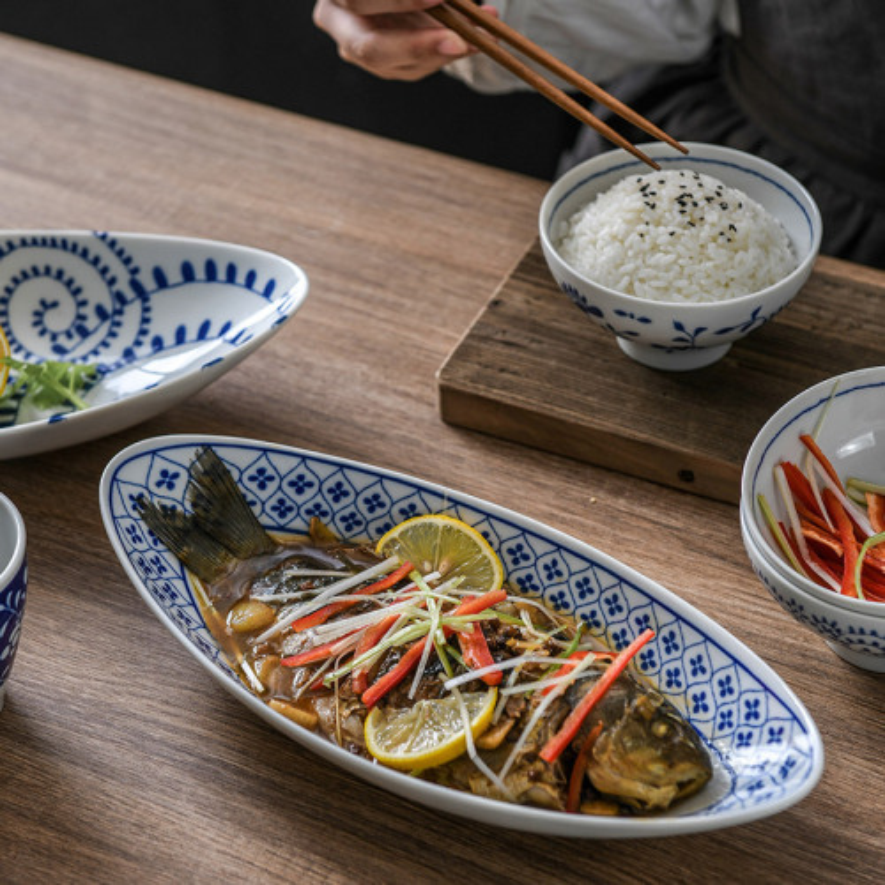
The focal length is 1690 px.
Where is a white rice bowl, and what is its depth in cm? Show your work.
Location: (677, 239)
Endpoints: (558, 232), (793, 248)
Size in pixels = √((793 - 558)² + (248 - 232)²) = 236 px
True size ≈ 10.9 cm
Depth = focal length × true size / size in pixels = 1690 × 10.9 / 236 = 78.1 cm
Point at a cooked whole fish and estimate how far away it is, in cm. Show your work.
Location: (351, 671)
Endpoints: (144, 517), (696, 788)
Size in pixels = √((696 - 144)² + (788 - 517)²) = 615 px
True size ≈ 23.9 cm
Depth = focal length × true size / size in pixels = 1690 × 23.9 / 615 = 65.7 cm
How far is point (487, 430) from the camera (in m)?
0.809
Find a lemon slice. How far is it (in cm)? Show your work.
Location: (427, 730)
Endpoints: (367, 747), (494, 708)
Size in pixels = √((494 - 367)² + (747 - 708)²) = 133 px
True size ≈ 4.9 cm
Depth = focal length × true size / size in pixels = 1690 × 4.9 / 133 = 62.3 cm
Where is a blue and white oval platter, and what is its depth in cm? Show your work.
Location: (535, 563)
Endpoints: (110, 468), (822, 765)
Size in pixels = √((822 - 110)² + (765 - 468)²) = 771 px
True size ≈ 30.7 cm
Depth = focal length × true size / size in pixels = 1690 × 30.7 / 771 = 67.3 cm
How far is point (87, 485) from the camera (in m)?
0.775
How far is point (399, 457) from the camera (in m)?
0.795
